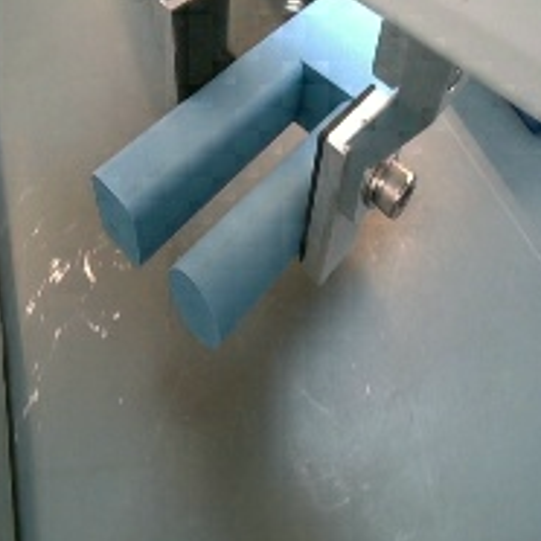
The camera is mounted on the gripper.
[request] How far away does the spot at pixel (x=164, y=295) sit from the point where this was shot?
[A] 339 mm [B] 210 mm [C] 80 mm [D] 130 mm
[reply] B
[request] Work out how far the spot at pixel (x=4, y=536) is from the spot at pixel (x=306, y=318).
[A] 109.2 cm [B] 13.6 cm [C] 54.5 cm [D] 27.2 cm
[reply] B
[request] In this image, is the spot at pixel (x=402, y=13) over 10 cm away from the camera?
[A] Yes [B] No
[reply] B
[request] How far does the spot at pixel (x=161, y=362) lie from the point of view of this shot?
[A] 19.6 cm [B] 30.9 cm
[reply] A
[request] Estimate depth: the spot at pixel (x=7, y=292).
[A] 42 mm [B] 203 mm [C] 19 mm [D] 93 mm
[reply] B
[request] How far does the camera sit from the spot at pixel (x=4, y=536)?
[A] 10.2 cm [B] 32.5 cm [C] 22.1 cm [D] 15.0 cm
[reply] D
